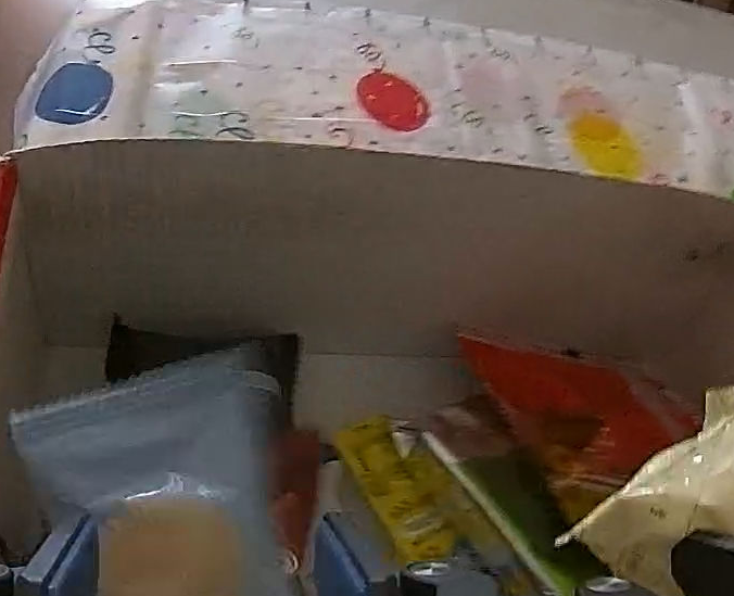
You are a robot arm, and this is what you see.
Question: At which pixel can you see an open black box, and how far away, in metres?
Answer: No open black box in view, so I can't say.

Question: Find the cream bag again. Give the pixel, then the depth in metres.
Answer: (x=682, y=494), 0.186 m

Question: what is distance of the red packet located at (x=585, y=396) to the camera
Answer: Approx. 0.285 m

